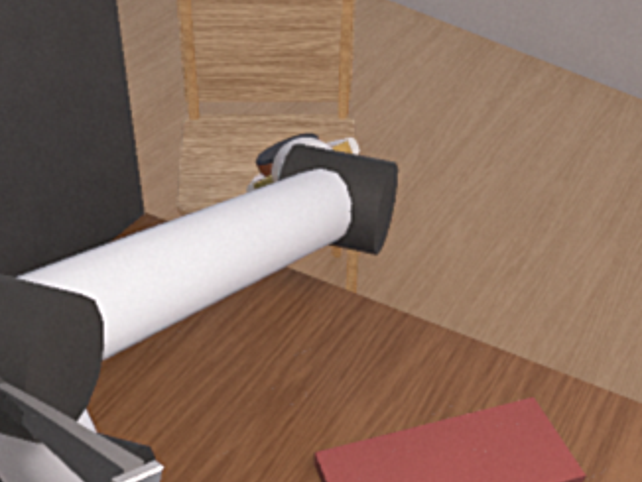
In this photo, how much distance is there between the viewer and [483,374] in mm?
1049

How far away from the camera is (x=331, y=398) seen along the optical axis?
101.6 cm

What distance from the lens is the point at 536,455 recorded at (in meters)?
0.929

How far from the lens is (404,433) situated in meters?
0.949

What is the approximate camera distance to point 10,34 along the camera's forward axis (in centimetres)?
98.3

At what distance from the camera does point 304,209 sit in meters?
0.824

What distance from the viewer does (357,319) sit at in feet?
3.669

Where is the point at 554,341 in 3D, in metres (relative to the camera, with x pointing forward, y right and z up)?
(2.445, 0.629, -0.271)

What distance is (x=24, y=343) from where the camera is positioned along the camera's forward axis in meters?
0.523

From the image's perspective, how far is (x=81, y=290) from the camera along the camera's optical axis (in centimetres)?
60.2
